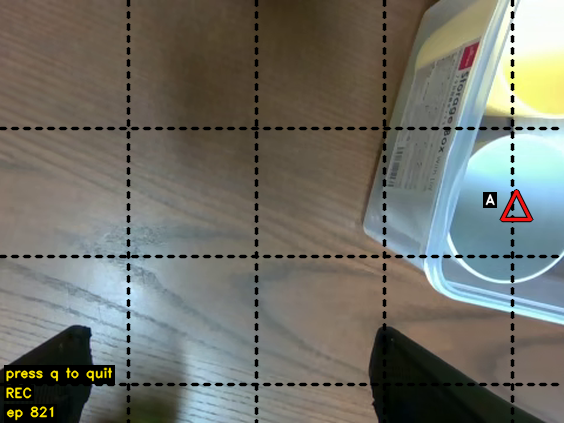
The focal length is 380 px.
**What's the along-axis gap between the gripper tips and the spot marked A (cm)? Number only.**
13.0

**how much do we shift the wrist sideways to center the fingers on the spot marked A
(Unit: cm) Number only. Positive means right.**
17.0

